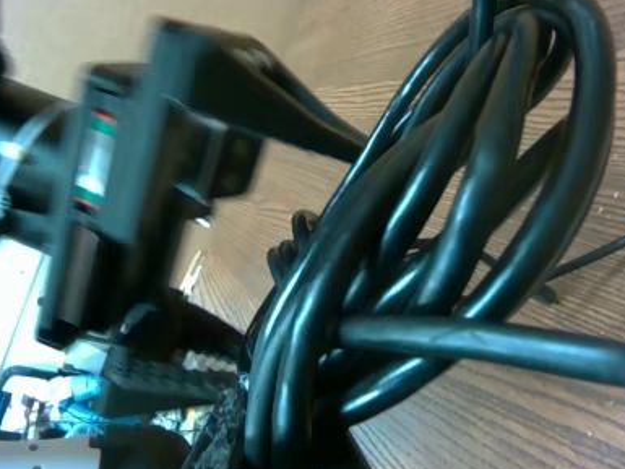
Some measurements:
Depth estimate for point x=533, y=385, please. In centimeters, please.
About 28.7 cm from the camera.

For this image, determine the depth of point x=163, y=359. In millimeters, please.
198 mm, roughly.

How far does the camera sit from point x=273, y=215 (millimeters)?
About 701 mm from the camera.

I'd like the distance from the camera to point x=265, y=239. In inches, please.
Around 27.4 in.

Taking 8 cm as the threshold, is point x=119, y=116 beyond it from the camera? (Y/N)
Y

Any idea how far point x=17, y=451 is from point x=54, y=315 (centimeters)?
About 22.2 cm.

